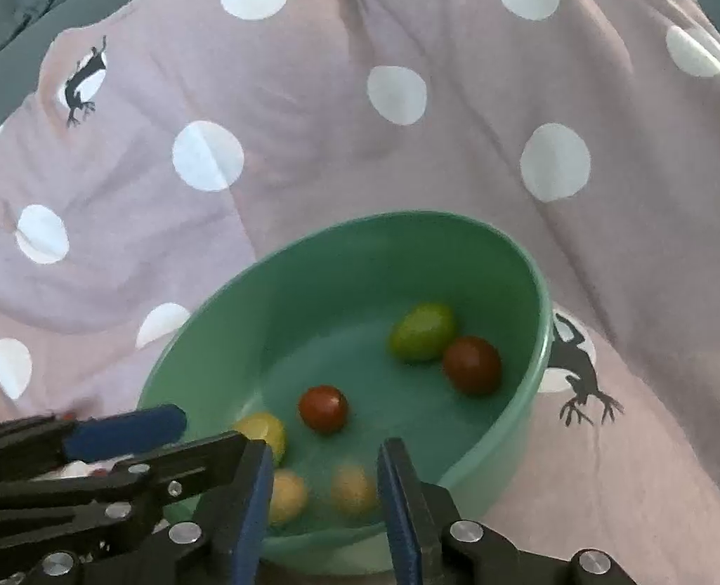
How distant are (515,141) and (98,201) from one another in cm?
39.3

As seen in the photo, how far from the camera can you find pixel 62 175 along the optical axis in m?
0.35

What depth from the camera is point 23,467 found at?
118mm

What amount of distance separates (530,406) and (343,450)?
125 millimetres

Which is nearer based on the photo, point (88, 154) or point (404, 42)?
point (88, 154)

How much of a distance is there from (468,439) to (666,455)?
0.11 metres

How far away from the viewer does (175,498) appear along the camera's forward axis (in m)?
0.11

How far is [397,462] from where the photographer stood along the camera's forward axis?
3.86 inches

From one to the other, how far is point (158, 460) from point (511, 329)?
17.0 centimetres

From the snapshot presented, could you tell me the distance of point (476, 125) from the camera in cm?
37.3

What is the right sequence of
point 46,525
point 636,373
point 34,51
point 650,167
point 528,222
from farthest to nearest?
1. point 34,51
2. point 528,222
3. point 650,167
4. point 636,373
5. point 46,525

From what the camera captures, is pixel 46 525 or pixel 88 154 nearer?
pixel 46 525

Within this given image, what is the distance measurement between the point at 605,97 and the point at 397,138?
0.20m

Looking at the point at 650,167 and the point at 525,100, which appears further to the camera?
the point at 525,100

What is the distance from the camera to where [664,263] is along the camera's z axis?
0.25m

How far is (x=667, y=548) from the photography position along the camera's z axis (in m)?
0.12

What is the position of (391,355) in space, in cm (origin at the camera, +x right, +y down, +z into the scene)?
(2.0, 4.0, 27.2)

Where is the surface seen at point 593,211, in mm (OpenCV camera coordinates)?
(179, -66, 295)

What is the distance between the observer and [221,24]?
0.34 m

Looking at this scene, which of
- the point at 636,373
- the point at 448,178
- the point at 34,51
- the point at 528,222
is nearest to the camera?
the point at 636,373

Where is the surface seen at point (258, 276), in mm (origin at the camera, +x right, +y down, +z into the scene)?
(-66, -11, 277)

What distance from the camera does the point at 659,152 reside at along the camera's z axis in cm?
26.2

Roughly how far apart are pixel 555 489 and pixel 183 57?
44.3 cm
